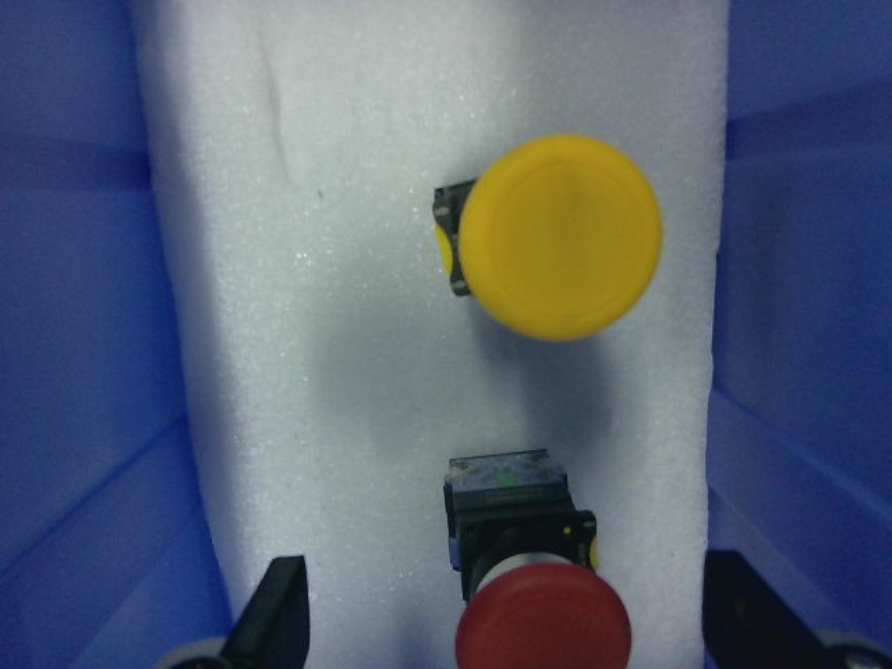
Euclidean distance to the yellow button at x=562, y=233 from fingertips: 8.7 cm
